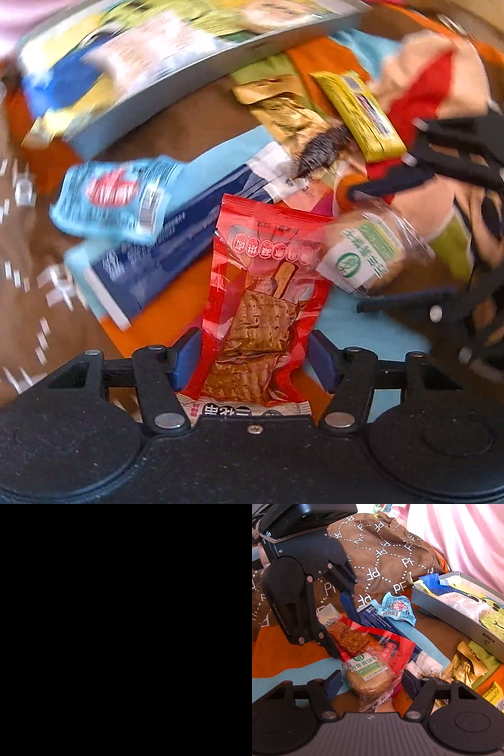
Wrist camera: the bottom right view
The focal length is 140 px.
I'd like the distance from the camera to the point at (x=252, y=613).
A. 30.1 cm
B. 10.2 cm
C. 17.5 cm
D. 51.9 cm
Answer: C
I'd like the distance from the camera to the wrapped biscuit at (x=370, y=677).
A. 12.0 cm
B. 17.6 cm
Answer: A
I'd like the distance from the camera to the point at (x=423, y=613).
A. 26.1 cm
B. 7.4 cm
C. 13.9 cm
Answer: A
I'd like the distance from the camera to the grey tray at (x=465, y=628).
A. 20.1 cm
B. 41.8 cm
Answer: A
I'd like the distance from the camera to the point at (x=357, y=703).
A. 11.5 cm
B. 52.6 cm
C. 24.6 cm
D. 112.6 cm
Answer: A
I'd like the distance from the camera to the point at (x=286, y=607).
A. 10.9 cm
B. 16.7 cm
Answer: A
